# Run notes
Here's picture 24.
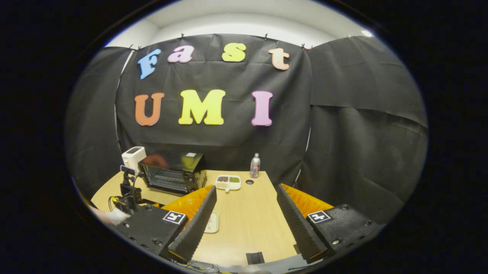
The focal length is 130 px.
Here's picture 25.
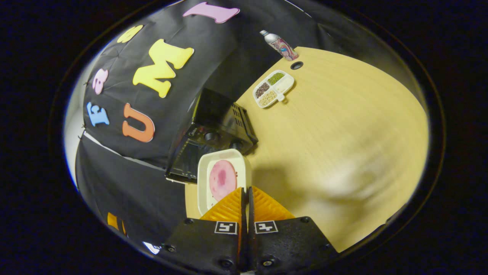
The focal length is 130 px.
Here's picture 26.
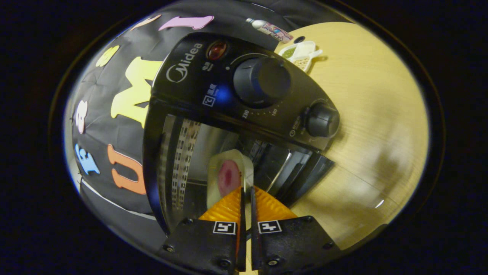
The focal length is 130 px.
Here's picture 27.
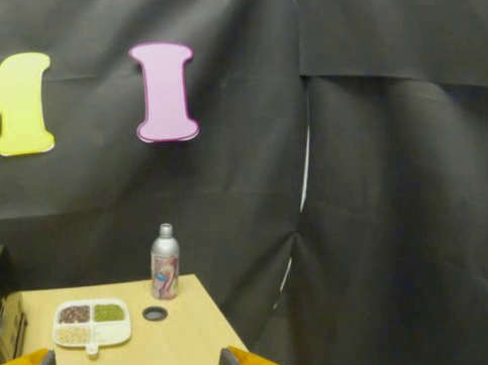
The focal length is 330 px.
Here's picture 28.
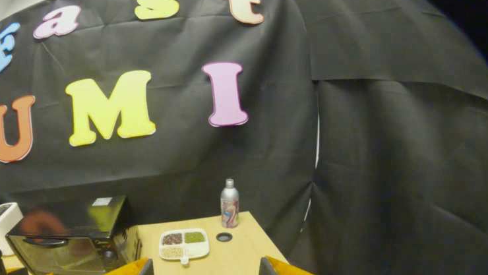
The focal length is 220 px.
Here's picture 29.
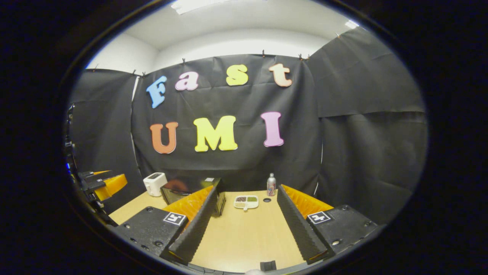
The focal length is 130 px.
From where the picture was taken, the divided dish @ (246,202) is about twenty-eight inches away.
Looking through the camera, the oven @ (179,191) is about twenty-one inches away.
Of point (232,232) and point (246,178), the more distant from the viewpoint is point (246,178).
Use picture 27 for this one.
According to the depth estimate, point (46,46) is twenty-four inches from the camera.
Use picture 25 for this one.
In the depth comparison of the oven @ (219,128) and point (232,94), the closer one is the oven @ (219,128).
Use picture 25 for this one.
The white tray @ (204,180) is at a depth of nine inches.
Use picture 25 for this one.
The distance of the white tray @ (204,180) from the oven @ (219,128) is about five inches.
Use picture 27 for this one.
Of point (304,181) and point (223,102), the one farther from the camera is point (304,181).
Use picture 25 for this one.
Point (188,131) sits ten inches from the camera.
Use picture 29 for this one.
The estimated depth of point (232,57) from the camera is thirty-six inches.
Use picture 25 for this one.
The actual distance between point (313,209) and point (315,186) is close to two inches.
